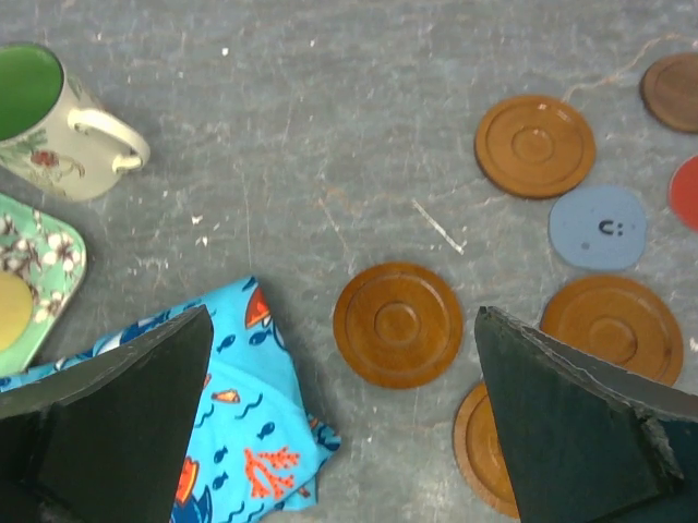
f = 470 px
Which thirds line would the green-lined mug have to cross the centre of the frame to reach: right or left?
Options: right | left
right
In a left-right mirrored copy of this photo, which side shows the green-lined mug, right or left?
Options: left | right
right
